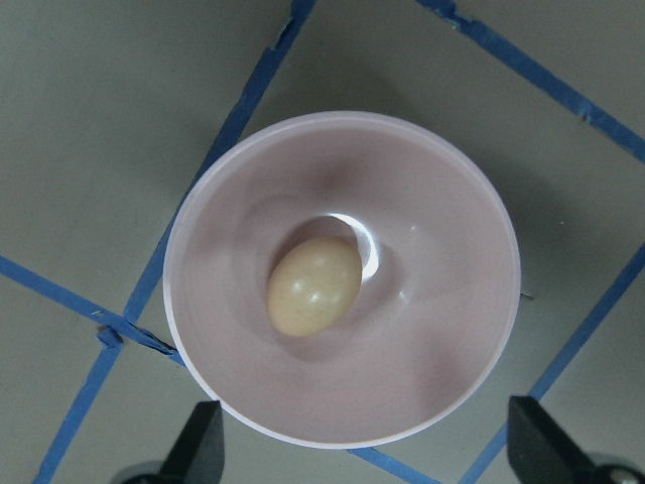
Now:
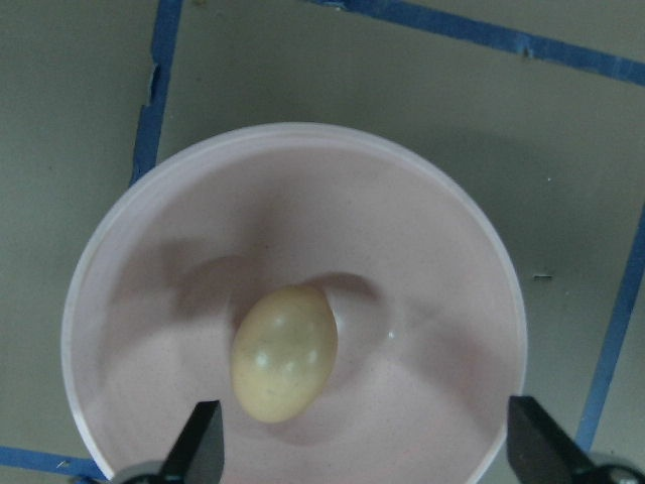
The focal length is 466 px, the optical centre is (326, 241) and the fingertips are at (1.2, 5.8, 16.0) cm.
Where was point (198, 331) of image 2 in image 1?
[250, 247]
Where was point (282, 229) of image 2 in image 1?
[344, 189]
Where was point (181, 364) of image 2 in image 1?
[230, 267]
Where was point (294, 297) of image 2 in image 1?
[338, 247]
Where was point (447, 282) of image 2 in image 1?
[460, 275]
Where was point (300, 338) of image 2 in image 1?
[334, 279]
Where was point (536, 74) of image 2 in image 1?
[585, 137]
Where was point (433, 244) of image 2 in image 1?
[461, 243]
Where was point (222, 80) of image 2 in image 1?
[339, 50]
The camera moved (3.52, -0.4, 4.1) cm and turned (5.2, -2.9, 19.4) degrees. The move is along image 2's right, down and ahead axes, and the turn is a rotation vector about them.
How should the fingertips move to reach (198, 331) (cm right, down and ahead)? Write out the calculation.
Match in image 1: (250, 247)
Lens distortion: small
With the camera's turn undone = (250, 247) rotated by (-5.2, 2.9, -19.4) degrees = (287, 310)
Disparity in x = 287 - 198 = 89 px
Pixels from centre = 287 - 326 = -39 px
Depth = (focal length × move right - pixels from centre × move ahead) / disparity = (466 × 3.52 - (-39) × 4.1) / 89 = (1640.32 - (-159.9)) / 89 = 1800.22 / 89 = 20.2 cm
Right of the camera = (x - centre x) × depth / focal length = (198 - 326) × 20.2 / 466 = -5.5 cm
Down from the camera = (y - centre y) × depth / focal length = (331 - 241) × 20.2 / 466 = 3.9 cm
From the fingertips = (right, down, depth) - fingertips = (-5.5, 3.9, 20.2) - (1.2, 5.8, 16.0) = (-6.7, -1.9, 4.2) cm
Would closing now pinch that exact spot? no
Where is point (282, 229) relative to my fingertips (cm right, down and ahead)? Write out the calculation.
Match in image 1: (344, 189)
Lens distortion: small
With the camera's turn undone = (344, 189) rotated by (-5.2, 2.9, -19.4) degrees = (356, 224)
Disparity in x = 356 - 282 = 74 px
Pixels from centre = 356 - 326 = 30 px
Depth = (focal length × move right - pixels from centre × move ahead) / disparity = (466 × 3.52 - 30 × 4.1) / 74 = (1640.32 - 123) / 74 = 1517.32 / 74 = 20.5 cm
Right of the camera = (x - centre x) × depth / focal length = (282 - 326) × 20.5 / 466 = -1.9 cm
Down from the camera = (y - centre y) × depth / focal length = (229 - 241) × 20.5 / 466 = -0.5 cm
From the fingertips = (right, down, depth) - fingertips = (-1.9, -0.5, 20.5) - (1.2, 5.8, 16.0) = (-3.1, -6.3, 4.5) cm
Would closing now pinch that exact spot? no
